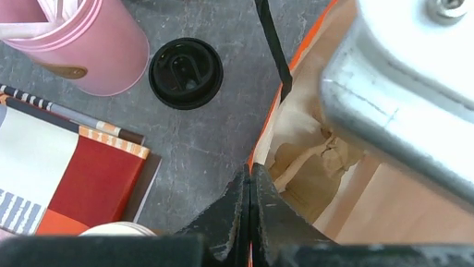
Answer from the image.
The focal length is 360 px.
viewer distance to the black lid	42.4 cm.
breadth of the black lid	8.7 cm.
